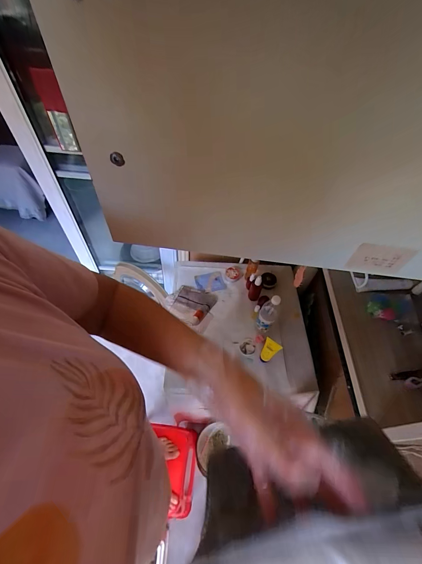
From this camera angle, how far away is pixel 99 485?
0.187 metres

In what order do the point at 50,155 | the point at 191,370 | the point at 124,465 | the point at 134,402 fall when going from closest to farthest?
the point at 124,465 < the point at 134,402 < the point at 191,370 < the point at 50,155

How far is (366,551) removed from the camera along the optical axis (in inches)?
8.79

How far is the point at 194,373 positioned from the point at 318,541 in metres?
0.185

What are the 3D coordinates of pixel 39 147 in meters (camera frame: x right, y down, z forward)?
(-0.661, -0.516, 1.009)

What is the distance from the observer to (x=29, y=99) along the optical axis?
0.886 m

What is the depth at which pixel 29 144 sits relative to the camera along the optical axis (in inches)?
38.91

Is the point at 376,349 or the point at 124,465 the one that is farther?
the point at 376,349

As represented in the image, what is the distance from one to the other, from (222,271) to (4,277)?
3.567 feet

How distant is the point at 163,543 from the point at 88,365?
145.7 cm

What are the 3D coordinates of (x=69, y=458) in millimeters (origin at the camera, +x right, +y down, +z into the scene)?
(-96, 120, 178)

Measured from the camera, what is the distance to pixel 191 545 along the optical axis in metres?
1.378

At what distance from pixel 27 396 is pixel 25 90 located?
3.594 ft

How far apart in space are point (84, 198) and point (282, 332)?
1.139m

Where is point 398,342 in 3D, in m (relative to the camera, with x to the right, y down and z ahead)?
(0.445, 0.145, 0.624)

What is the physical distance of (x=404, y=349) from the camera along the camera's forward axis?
615 mm

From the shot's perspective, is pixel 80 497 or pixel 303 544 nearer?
pixel 80 497

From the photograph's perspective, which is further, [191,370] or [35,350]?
[191,370]

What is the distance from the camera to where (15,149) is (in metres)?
2.067

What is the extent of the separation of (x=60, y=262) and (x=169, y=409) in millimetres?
1484

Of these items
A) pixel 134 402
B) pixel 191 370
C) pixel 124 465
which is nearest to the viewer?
pixel 124 465

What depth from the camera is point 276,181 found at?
311mm

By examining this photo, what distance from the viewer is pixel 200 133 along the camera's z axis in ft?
0.704
